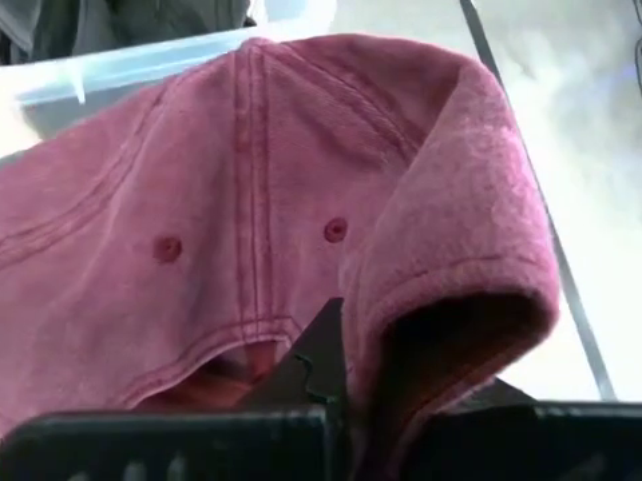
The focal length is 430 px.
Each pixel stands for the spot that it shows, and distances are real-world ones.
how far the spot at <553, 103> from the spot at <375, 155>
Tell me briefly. About 201.3 cm.
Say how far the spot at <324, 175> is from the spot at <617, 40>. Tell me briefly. Roughly 265.8 cm.
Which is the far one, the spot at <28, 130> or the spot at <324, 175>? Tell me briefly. The farther one is the spot at <28, 130>.
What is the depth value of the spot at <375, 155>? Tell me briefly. Around 14.2 cm.
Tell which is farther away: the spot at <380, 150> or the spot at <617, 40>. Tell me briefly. The spot at <617, 40> lies farther out.
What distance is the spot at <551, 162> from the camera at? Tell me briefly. Looks like 172.6 cm.
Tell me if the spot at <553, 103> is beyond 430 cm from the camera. No
